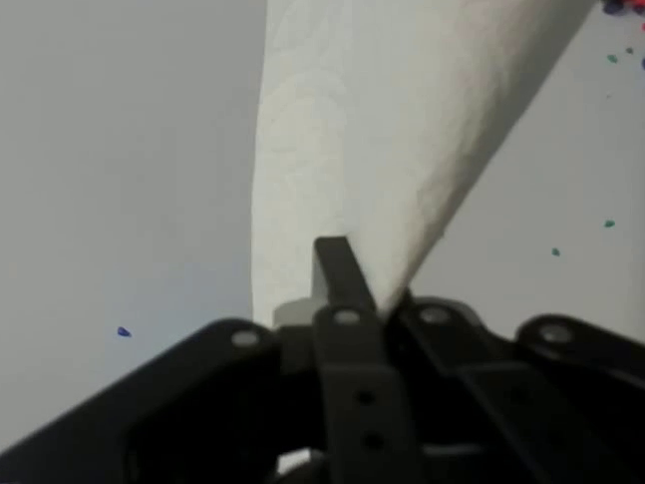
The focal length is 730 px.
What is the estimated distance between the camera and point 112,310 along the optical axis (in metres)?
0.494

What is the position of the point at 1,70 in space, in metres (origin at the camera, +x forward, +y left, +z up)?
(0.383, 0.178, 0.095)

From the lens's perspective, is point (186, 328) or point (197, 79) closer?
point (197, 79)

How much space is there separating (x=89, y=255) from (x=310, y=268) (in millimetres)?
335

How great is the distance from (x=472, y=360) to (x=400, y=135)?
49mm

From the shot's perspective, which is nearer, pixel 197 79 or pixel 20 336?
pixel 197 79

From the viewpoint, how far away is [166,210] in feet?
1.383

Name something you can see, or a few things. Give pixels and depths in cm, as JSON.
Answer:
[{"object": "paper towel", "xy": [376, 67], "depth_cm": 15.4}]

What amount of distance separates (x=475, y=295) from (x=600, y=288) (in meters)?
0.060

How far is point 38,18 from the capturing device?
35.7 cm

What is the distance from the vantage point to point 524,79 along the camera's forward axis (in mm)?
148

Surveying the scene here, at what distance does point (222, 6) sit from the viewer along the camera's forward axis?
332 mm

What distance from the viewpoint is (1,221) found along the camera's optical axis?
463mm

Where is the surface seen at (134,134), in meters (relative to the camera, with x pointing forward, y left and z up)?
(0.391, 0.103, 0.059)

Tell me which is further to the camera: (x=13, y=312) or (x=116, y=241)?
(x=13, y=312)

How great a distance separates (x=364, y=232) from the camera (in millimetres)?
156

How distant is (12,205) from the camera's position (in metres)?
0.451

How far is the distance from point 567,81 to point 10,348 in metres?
0.447
